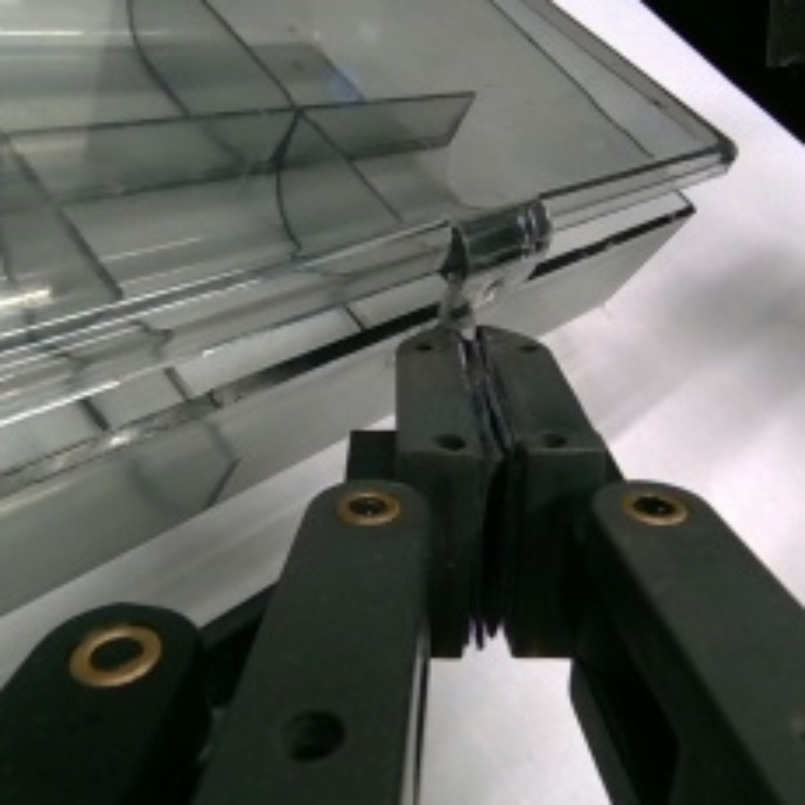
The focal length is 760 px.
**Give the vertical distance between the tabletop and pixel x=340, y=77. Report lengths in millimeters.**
0mm.

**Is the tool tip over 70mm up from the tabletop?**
No.

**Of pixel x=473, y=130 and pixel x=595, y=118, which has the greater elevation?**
Pixel x=595, y=118.

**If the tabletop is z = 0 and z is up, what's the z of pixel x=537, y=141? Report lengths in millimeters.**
30mm.

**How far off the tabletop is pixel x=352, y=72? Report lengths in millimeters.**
0mm.

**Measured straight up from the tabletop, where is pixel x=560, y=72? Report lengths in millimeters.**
46mm.

